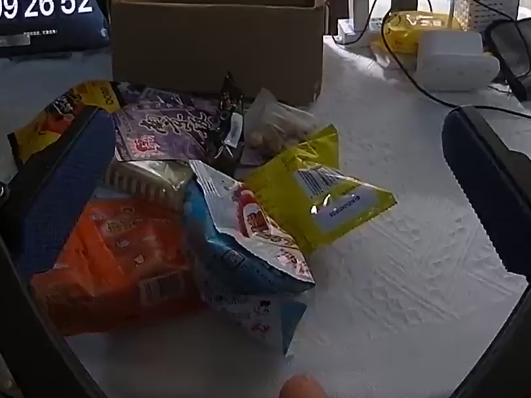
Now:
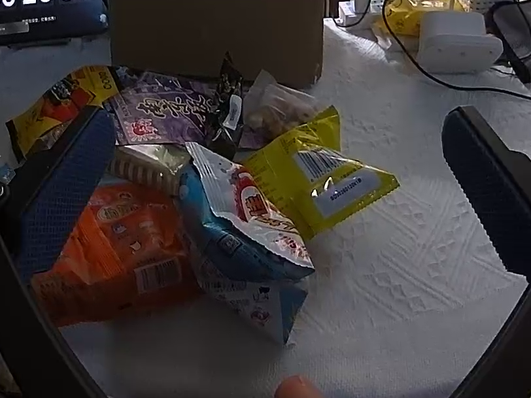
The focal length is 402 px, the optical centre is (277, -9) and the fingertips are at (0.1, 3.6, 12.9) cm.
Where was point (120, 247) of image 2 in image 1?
[124, 260]
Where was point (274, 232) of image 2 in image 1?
[275, 247]
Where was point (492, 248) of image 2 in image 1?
[489, 255]
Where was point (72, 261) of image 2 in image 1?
[77, 272]
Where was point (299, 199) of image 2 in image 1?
[298, 215]
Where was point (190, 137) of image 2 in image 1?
[193, 154]
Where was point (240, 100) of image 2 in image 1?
[241, 117]
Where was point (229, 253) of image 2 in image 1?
[232, 268]
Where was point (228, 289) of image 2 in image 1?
[230, 302]
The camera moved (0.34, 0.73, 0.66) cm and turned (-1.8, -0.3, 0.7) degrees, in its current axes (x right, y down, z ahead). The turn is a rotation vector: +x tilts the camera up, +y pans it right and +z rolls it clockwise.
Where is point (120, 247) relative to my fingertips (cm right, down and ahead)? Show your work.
Same point in image 1: (124, 260)
Lens distortion: too large to triangulate
Estimated depth ≈ 20.3 cm
Right of the camera ≈ -10.0 cm
Down from the camera ≈ 16.2 cm
From the fingertips = (right, down, depth) − fingertips = (-10.0, 16.2, 20.3) − (0.1, 3.6, 12.9) = (-10.1, 12.6, 7.4) cm
If I closed now, would that point be between the fingertips? no
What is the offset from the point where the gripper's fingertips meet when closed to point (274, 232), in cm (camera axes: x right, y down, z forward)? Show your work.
Same point in image 1: (275, 247)
Lens distortion: too large to triangulate
Estimated depth ≈ 19.2 cm
Right of the camera ≈ -0.2 cm
Down from the camera ≈ 13.2 cm
From the fingertips = (right, down, depth) − fingertips = (-0.2, 13.2, 19.2) − (0.1, 3.6, 12.9) = (-0.3, 9.6, 6.3) cm
If I closed now, would that point be between the fingertips? no
